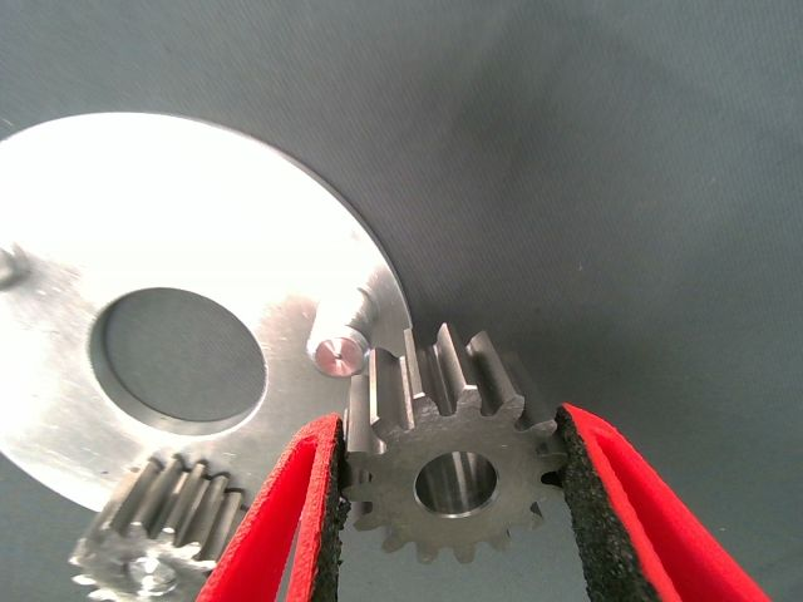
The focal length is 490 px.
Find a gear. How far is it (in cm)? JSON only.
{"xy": [428, 408], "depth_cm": 8.0}
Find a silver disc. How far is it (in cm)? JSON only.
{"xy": [121, 203], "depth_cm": 11.9}
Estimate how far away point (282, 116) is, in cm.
11.6
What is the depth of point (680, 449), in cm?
16.4
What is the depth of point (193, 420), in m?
0.15
